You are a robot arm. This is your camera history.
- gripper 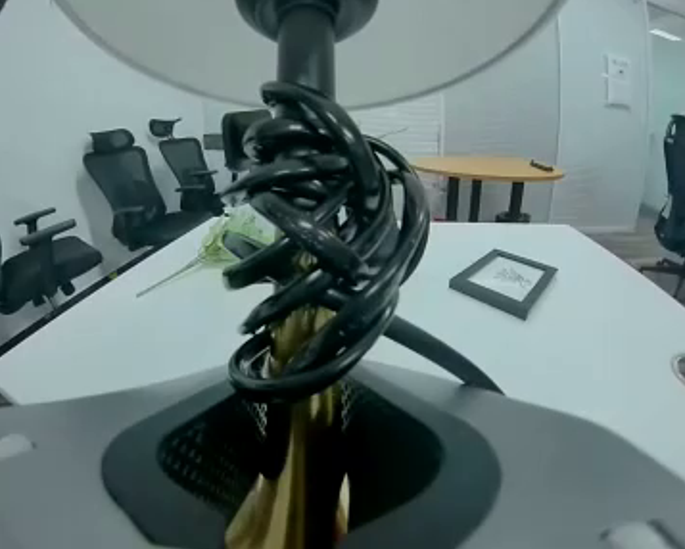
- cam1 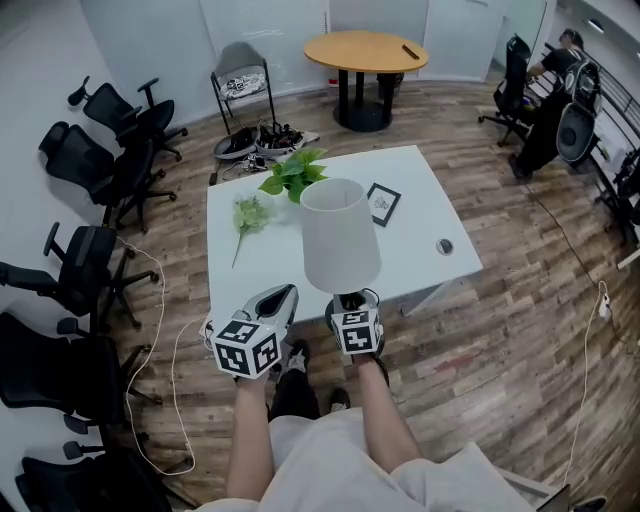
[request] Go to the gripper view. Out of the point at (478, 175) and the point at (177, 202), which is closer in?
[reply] Depth-wise, of the point at (478, 175) and the point at (177, 202), the nearer is the point at (478, 175).
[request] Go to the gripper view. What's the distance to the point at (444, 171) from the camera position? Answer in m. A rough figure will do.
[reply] From where the picture was taken, the point at (444, 171) is about 1.5 m away.
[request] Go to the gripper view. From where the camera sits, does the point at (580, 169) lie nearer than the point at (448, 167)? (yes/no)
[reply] no
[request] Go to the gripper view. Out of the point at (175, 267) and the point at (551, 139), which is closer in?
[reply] Of the point at (175, 267) and the point at (551, 139), the shallower in depth is the point at (175, 267).
